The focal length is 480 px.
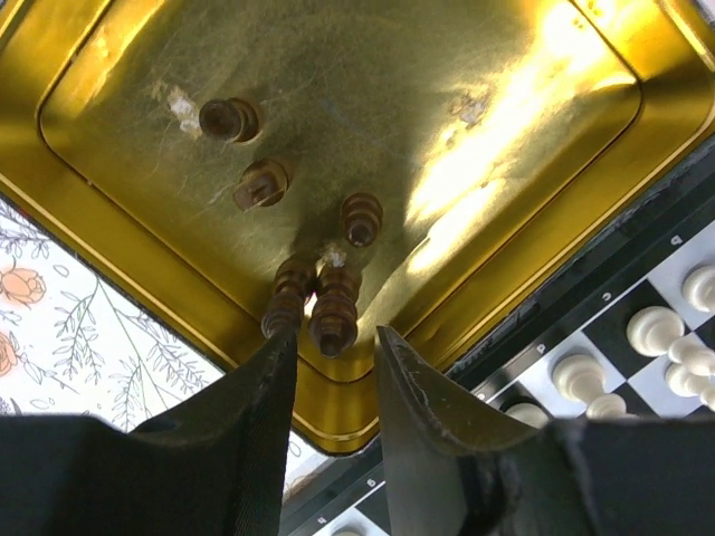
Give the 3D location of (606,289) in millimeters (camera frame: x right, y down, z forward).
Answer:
(96, 8, 189)

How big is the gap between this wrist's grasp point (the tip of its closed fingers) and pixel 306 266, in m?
0.054

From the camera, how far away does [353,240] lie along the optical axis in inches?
6.10

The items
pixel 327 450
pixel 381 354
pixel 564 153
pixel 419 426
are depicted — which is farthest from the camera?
pixel 564 153

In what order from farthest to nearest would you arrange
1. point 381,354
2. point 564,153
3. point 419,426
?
point 564,153
point 381,354
point 419,426

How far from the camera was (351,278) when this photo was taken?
0.196 m

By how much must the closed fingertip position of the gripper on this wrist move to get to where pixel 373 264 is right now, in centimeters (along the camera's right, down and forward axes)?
(1.3, -2.2, 4.9)

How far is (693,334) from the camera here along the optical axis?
0.195 meters

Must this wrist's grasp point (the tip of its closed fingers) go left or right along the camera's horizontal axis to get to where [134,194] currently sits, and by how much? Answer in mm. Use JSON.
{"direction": "left", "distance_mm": 82}

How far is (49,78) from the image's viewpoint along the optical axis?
16.8cm

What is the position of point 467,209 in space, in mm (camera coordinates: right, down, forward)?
(43, -23, 192)

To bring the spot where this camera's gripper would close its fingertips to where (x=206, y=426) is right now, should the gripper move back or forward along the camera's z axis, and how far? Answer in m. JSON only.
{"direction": "back", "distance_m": 0.079}

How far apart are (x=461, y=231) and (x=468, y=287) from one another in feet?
0.074

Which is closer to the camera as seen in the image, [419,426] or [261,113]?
[419,426]

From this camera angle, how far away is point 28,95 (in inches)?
6.39

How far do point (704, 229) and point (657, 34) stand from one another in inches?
2.98

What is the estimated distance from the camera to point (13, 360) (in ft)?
0.701

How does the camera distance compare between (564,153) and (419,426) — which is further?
(564,153)

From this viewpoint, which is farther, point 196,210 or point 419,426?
point 196,210

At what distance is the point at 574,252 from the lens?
146mm

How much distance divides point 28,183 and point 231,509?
0.457ft

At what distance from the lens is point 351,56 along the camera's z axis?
0.175 meters

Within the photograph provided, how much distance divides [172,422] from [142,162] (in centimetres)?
14.1

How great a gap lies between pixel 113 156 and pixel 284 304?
0.300 feet

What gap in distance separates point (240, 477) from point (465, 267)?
15.2cm

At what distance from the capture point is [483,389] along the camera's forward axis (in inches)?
7.93

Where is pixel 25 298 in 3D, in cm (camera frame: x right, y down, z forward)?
(-14.6, 1.3, 20.5)
